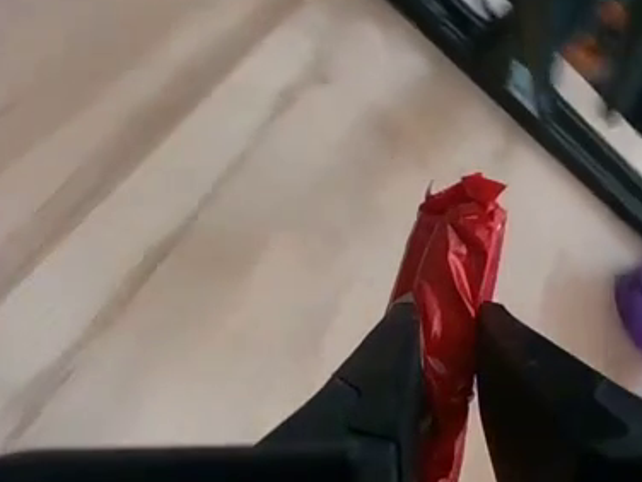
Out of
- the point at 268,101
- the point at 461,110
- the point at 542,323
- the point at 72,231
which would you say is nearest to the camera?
the point at 72,231

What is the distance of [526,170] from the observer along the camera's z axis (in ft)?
1.81

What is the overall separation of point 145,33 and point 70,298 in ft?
0.63

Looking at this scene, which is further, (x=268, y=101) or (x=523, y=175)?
(x=523, y=175)

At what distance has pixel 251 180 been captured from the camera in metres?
0.39

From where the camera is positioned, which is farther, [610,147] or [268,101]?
[610,147]

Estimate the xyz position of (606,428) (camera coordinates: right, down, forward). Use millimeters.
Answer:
(32, 21, 58)

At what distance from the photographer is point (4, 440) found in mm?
271

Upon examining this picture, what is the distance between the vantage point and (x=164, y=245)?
1.119 ft

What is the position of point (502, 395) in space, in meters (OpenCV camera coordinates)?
(0.027, 0.023, 0.081)

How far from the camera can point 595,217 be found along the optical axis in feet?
1.90

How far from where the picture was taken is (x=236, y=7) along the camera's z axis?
1.448 ft

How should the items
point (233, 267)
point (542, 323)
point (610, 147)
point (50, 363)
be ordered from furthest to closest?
point (610, 147) > point (542, 323) > point (233, 267) > point (50, 363)

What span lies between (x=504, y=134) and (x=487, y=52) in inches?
3.35

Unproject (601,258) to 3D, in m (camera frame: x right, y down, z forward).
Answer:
(0.301, 0.019, 0.558)

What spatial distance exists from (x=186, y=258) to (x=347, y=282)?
0.11 metres

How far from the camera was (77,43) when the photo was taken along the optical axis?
0.36 meters

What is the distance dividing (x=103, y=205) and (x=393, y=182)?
22.1cm

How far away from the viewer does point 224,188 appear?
1.228ft

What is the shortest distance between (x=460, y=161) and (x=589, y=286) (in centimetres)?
18.8

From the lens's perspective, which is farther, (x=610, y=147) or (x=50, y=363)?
(x=610, y=147)

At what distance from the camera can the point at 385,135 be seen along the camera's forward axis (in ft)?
1.53

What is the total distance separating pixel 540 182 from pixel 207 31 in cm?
35.4
